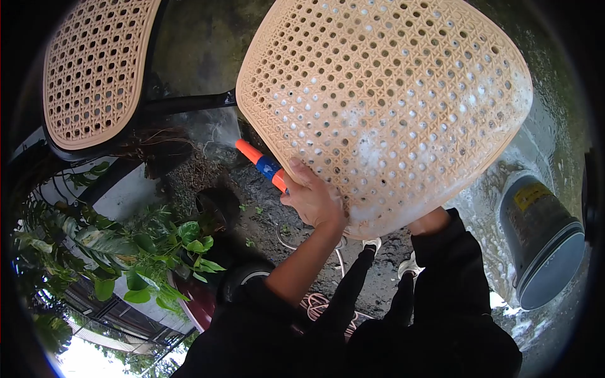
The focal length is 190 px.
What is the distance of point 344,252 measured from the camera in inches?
41.73

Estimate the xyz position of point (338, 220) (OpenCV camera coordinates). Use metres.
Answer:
(0.048, 0.030, 0.248)

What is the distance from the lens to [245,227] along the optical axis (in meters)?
1.45

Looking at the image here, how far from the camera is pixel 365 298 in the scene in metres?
1.17

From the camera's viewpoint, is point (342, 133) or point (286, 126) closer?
point (342, 133)

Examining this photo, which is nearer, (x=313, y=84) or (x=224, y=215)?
(x=313, y=84)

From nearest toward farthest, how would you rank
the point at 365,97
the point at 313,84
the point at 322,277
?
the point at 365,97 → the point at 313,84 → the point at 322,277

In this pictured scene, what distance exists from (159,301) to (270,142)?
123.1 cm

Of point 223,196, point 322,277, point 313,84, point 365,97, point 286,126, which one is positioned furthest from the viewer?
point 322,277

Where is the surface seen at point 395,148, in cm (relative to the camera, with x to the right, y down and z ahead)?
(11.6, -6.1, 21.3)

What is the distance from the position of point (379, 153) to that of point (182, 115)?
115.2 cm

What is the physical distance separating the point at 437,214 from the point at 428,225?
0.02m

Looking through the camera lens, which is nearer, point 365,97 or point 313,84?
point 365,97

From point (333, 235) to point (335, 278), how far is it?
111.4 cm

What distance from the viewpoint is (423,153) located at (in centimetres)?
19.4

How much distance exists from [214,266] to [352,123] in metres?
1.15

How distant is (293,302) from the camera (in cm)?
21.7

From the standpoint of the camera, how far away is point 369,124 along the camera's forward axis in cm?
22.0

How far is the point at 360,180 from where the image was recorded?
9.86 inches

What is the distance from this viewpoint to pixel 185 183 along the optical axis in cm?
172.6

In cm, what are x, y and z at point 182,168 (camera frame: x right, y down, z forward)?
(-114.2, -27.8, 158.4)

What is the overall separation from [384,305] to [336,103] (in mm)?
1337

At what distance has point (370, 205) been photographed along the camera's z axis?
25.6 cm
